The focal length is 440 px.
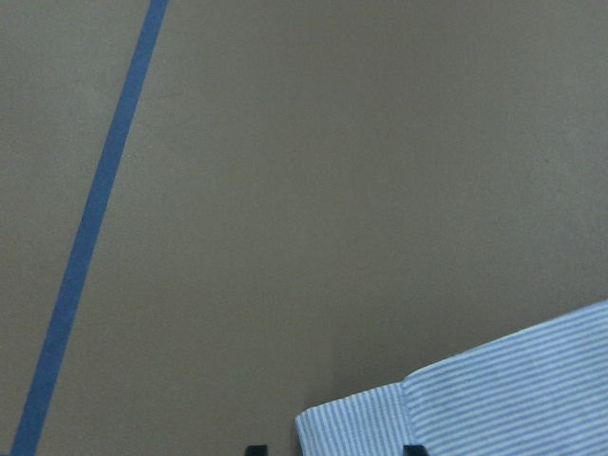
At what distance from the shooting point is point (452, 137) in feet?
0.699

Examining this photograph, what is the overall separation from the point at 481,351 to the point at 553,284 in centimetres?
4.4

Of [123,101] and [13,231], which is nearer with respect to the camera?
[13,231]

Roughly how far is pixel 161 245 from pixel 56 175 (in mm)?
67

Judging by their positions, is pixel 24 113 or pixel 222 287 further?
pixel 24 113

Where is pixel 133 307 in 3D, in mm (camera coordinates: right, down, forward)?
(-74, 33, 192)

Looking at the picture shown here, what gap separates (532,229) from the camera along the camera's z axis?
196 millimetres

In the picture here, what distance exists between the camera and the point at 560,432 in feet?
0.541

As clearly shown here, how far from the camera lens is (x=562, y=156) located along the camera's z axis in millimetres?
207

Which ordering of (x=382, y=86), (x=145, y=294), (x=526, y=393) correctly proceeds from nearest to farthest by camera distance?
(x=526, y=393)
(x=145, y=294)
(x=382, y=86)

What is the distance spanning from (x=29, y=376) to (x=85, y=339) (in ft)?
0.085

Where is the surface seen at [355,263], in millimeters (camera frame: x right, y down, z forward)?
(23, 14, 194)

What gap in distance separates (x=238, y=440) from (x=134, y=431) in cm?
4.2

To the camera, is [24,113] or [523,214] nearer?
[523,214]

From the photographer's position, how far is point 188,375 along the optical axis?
18.1 cm

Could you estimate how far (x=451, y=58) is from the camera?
22.9cm

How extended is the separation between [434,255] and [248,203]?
87 millimetres

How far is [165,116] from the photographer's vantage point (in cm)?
22.4

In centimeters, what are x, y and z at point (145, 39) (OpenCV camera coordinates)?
(-8.7, -10.5, 24.2)

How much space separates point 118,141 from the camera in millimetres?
221

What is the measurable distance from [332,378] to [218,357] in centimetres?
4.8

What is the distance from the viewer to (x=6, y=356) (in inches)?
7.34

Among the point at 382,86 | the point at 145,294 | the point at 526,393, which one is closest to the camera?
the point at 526,393
